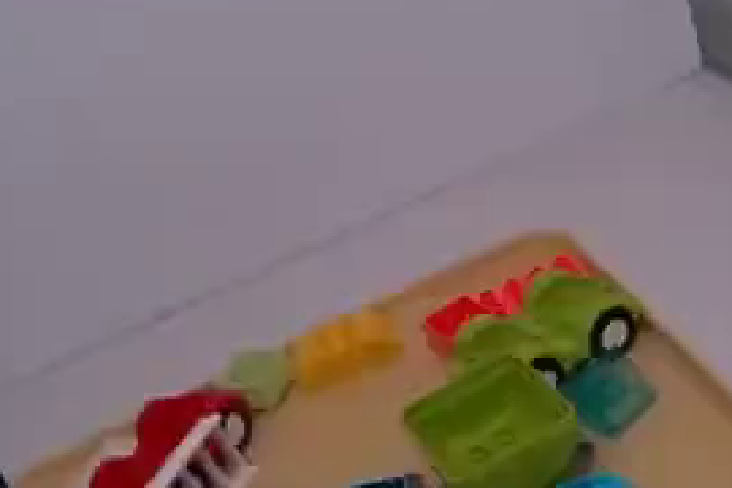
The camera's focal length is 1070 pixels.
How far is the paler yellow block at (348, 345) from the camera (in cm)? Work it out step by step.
Real span ≈ 6.1 cm
Edge pixels: (293, 367), (392, 328)
Span in pixels = sqrt((392 - 293)^2 + (367 - 328)^2) = 106 px
Depth = focal length * real span / span in pixels = 1070 * 6.1 / 106 = 61.6 cm
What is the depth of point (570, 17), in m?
0.748
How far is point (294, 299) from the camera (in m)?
0.721
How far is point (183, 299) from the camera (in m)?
0.767
